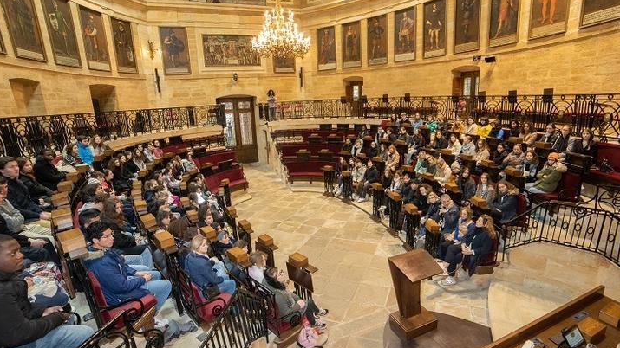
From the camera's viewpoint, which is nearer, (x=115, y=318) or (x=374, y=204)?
(x=115, y=318)

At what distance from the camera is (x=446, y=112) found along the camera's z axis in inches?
483

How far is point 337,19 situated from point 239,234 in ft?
46.3

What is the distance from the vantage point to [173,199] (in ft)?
24.7

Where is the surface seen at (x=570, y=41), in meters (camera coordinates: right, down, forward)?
(7.63, -3.89, 8.72)

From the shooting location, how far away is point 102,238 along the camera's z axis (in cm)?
318

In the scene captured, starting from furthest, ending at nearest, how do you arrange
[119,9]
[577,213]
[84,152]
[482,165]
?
1. [119,9]
2. [84,152]
3. [482,165]
4. [577,213]

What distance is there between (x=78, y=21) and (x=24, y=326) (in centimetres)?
1402

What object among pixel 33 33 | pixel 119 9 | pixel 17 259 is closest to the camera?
pixel 17 259

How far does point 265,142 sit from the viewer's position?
52.7 feet

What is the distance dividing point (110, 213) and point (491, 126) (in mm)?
9681

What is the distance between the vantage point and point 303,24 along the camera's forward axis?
58.9 ft

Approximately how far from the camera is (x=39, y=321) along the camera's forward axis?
2033 millimetres

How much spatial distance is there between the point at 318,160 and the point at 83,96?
9.09 m

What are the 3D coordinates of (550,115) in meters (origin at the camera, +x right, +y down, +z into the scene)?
(6.69, -1.62, 8.30)

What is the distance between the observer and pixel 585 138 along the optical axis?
19.3 ft

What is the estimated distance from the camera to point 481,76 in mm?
11773

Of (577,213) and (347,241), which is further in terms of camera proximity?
(347,241)

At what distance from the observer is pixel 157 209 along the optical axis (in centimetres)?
635

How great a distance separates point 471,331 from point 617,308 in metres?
1.64

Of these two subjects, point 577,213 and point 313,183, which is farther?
point 313,183

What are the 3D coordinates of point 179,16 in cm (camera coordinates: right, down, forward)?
(-639, -780, 1595)

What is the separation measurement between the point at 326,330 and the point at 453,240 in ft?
8.94
